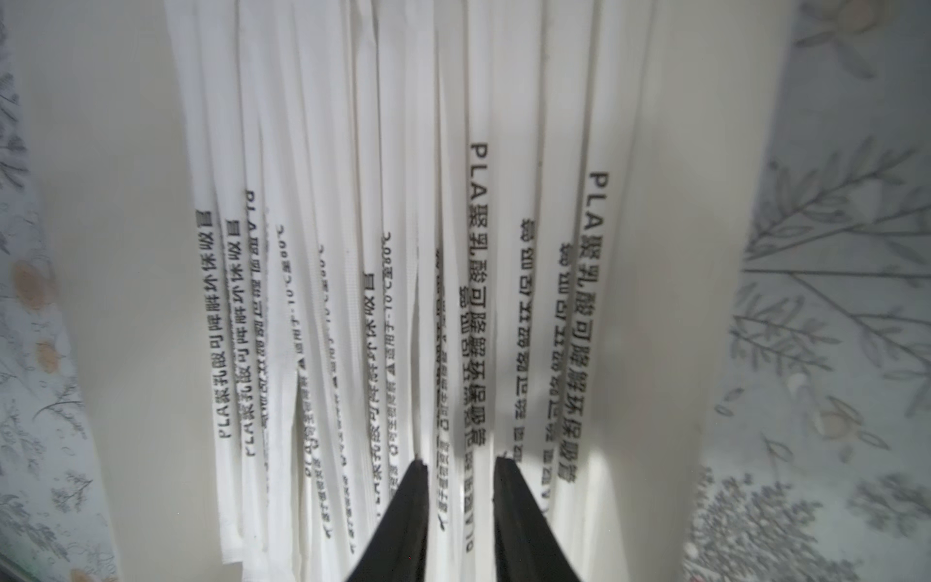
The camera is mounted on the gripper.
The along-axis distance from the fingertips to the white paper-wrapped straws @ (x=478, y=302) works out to 0.029m.
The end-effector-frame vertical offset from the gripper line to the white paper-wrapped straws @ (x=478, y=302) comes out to 0.038m up.
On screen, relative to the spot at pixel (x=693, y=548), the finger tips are higher.
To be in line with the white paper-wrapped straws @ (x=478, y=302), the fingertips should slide 0.005m to the right.
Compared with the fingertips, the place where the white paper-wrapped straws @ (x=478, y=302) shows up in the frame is higher.
